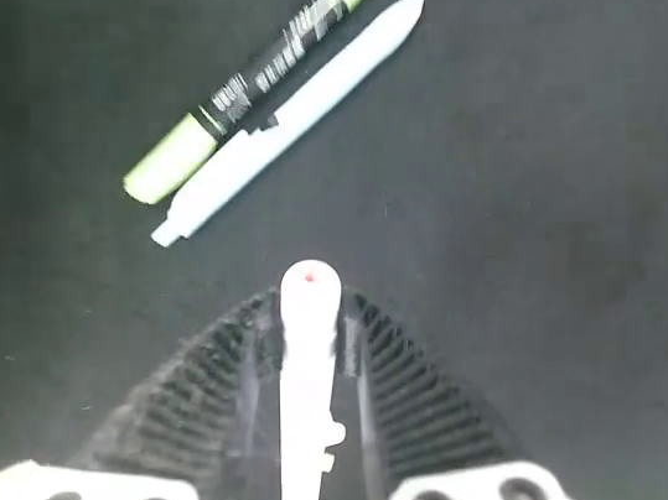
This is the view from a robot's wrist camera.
does the spot at pixel (506, 71) sit closer to the lens than the spot at pixel (554, 433) does -> Yep
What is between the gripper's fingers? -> A white pen-like object with a red dot on its end is between the fingers.
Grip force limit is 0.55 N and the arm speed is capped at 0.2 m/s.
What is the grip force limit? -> 0.55 N
Find the distance between the highlighter at (259, 67) and the camera. Use cm. A rough figure will do. Digits only. -> 22
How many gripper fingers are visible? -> Two gripper fingers are visible.
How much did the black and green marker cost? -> I can't tell its price from the photo.
How much distance separates the camera from the pale pen at (293, 119), in cm? A rough figure will do. Digits only. -> 23
